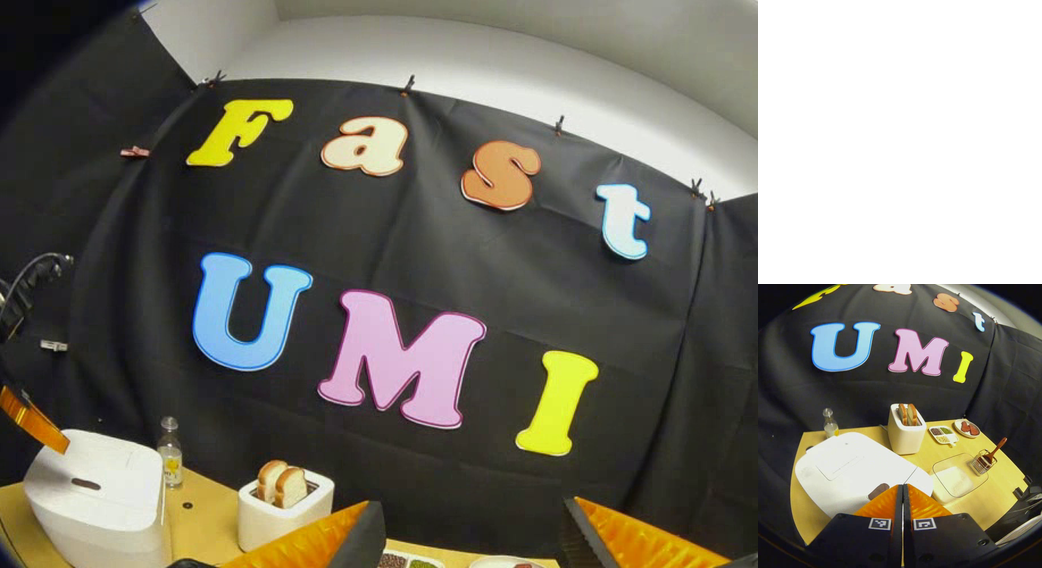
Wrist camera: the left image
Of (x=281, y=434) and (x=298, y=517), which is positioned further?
(x=281, y=434)

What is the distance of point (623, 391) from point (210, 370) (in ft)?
3.735

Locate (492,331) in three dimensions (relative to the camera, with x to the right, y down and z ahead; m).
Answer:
(0.276, 0.130, 0.866)

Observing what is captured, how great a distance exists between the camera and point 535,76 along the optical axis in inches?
44.67

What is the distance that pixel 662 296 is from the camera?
33.51 inches

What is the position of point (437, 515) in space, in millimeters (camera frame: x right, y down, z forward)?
(117, 666, 753)

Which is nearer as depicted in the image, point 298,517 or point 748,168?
point 298,517

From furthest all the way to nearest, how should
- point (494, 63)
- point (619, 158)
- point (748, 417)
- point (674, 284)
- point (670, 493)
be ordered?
point (494, 63) > point (619, 158) > point (674, 284) > point (670, 493) > point (748, 417)

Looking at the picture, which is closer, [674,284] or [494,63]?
[674,284]

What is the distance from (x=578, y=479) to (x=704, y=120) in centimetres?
185.5

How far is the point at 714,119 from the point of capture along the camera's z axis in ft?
3.457

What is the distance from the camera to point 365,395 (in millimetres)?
854

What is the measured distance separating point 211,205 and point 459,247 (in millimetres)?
742

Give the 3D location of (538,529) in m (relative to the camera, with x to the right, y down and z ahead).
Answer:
(0.394, 0.754, 0.711)

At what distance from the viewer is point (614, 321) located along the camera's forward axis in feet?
2.769

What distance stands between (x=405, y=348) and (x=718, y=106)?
196.7 centimetres

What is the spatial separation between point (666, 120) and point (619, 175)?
588mm

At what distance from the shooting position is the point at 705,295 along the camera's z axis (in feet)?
2.708

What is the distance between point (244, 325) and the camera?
920mm

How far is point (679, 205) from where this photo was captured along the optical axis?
0.929 metres

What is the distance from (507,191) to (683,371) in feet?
2.655

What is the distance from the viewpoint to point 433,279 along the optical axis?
91.1cm

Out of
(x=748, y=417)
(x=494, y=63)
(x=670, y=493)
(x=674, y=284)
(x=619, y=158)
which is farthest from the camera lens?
(x=494, y=63)
